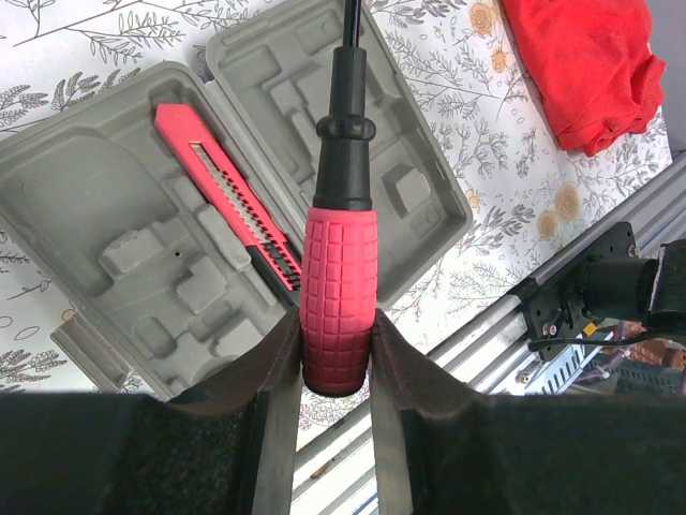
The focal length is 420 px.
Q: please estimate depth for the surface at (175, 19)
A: about 0.24 m
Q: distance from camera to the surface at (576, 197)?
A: about 0.44 m
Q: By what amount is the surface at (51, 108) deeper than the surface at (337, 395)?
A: about 0.10 m
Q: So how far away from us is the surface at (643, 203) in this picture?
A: about 0.51 m
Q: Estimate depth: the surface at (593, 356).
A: about 0.46 m
